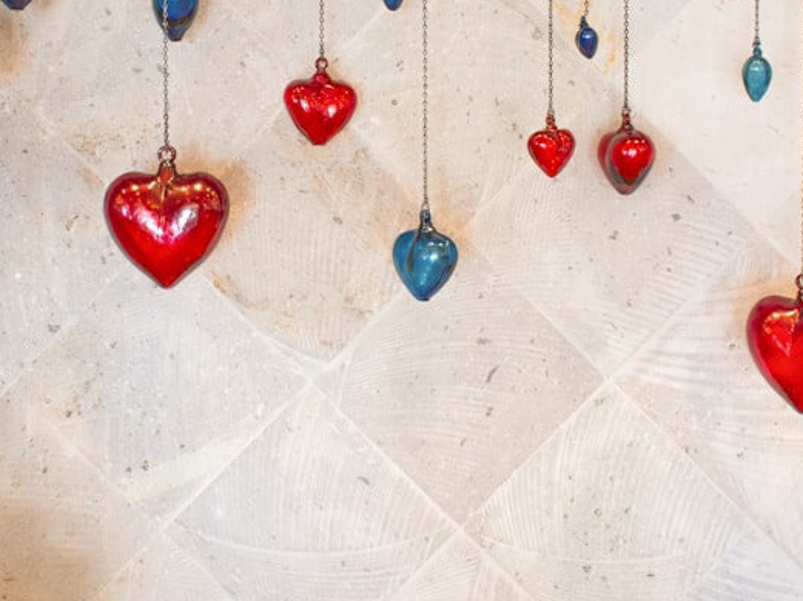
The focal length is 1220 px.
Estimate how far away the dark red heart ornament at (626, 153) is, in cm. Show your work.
Edges: (603, 135), (642, 183)
Real size ≈ 9.1 cm
Size in the image = sqrt((642 - 603)^2 + (183 - 135)^2) = 62 px
Distance = focal length * real size / size in the image = 1220 * 9.1 / 62 = 179.1 cm
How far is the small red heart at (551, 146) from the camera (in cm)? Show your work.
Edges: (570, 130), (537, 167)
Real size ≈ 7.3 cm
Size in the image = sqrt((570 - 537)^2 + (167 - 130)^2) = 50 px
Distance = focal length * real size / size in the image = 1220 * 7.3 / 50 = 178.1 cm
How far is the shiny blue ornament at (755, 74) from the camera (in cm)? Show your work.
Edges: (756, 38), (754, 102)
Real size ≈ 9.7 cm
Size in the image = sqrt((756 - 754)^2 + (102 - 38)^2) = 64 px
Distance = focal length * real size / size in the image = 1220 * 9.7 / 64 = 184.9 cm
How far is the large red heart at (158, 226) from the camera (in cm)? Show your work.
Edges: (116, 177), (202, 263)
Real size ≈ 17.5 cm
Size in the image = sqrt((202 - 116)^2 + (263 - 177)^2) = 122 px
Distance = focal length * real size / size in the image = 1220 * 17.5 / 122 = 175.0 cm
